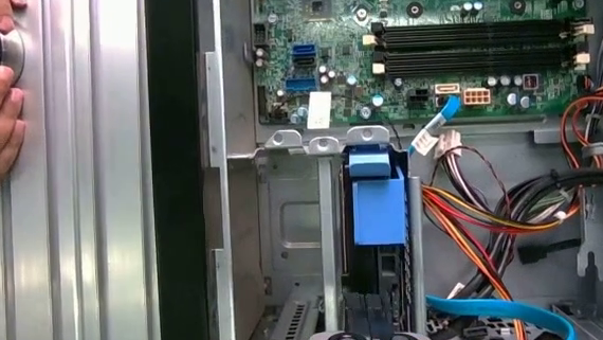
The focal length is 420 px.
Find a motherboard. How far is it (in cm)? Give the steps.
Location: (396, 3)
Endpoints: (254, 9), (586, 9)
Size in pixels = 586 − 254 = 332 px
Actual size ≈ 24.6 cm
Depth = focal length × actual size ÷ size in pixels = 420 × 24.6 ÷ 332 = 31.1 cm
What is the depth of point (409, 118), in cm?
31.2
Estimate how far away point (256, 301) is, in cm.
29.3
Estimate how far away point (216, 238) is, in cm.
16.4
